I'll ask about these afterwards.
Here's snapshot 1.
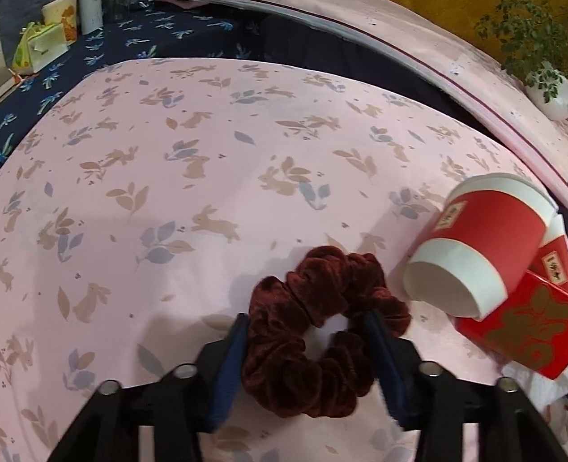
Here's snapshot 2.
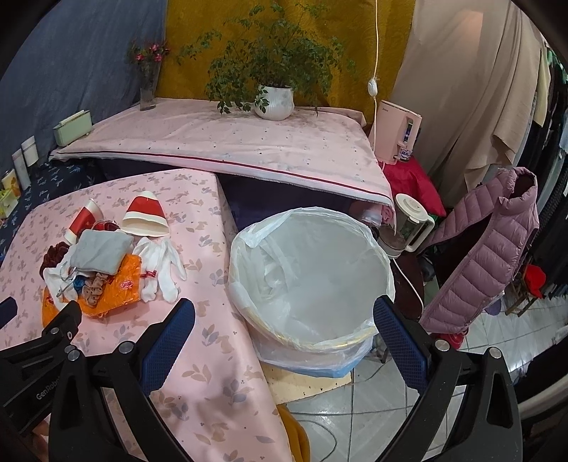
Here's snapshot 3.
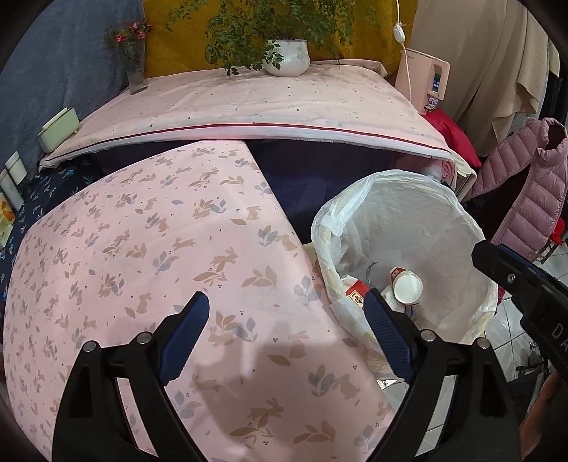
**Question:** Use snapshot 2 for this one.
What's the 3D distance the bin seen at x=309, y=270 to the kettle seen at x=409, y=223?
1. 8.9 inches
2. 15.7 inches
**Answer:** 2.

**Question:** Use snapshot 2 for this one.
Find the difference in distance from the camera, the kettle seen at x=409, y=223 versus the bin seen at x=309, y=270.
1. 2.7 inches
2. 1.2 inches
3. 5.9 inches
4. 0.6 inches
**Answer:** 3.

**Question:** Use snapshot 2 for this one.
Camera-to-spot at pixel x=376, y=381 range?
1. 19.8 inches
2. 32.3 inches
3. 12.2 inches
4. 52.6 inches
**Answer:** 2.

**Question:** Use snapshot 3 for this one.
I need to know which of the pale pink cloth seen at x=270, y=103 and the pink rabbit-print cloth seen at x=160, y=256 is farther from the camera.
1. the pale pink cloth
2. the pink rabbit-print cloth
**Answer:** 1.

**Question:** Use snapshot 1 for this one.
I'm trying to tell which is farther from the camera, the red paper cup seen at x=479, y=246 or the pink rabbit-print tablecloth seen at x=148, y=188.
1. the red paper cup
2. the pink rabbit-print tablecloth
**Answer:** 2.

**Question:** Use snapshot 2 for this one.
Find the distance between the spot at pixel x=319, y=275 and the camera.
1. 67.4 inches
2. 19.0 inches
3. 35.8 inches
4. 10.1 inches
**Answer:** 2.

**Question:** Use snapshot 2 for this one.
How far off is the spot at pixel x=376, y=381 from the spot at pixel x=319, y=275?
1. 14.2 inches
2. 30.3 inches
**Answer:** 2.

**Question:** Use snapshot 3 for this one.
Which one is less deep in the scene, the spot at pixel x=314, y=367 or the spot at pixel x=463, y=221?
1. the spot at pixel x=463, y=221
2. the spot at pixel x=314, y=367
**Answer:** 2.

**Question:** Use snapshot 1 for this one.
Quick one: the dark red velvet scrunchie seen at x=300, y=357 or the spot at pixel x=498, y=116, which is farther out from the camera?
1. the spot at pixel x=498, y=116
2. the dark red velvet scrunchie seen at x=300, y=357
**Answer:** 1.

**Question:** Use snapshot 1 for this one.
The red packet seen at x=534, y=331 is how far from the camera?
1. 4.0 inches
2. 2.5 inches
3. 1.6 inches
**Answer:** 1.

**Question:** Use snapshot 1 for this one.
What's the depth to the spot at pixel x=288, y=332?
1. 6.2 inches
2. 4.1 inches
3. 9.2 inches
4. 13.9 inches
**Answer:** 2.

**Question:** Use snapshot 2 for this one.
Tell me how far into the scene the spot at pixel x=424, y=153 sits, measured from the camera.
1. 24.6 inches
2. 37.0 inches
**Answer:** 2.

